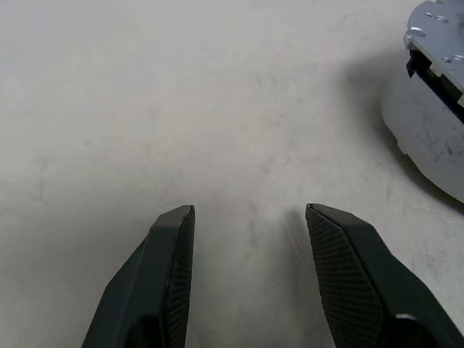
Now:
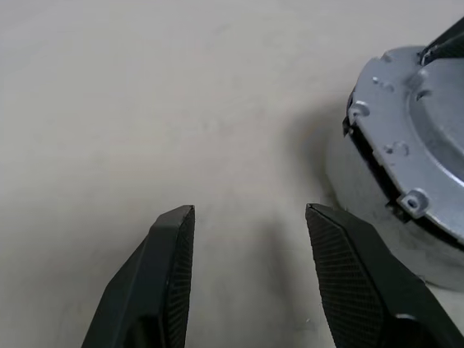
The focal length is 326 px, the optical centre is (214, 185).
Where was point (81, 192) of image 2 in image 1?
[130, 136]
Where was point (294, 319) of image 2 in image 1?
hidden
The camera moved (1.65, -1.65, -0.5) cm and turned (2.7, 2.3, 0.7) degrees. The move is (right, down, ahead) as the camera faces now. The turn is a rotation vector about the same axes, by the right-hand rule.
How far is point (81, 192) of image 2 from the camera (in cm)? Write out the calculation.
Same point in image 1: (130, 136)
Lens distortion: small
Corrected for the turn = (130, 136) rotated by (-2.7, -2.3, -0.7) degrees = (116, 152)
Shift in y = 152 - 192 = -40 px
Pixels from centre = 152 - 185 = -33 px
Depth = (focal length * move down - pixels from centre * move ahead) / shift = (326 * (-1.65) - (-33) * (-0.5)) / (-40) = (-537.9 - 16.5) / (-40) = -554.4 / (-40) = 13.9 cm
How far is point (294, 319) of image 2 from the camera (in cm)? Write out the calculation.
Same point in image 1: hidden, so can't triangulate
Depth by eye: about 11.0 cm
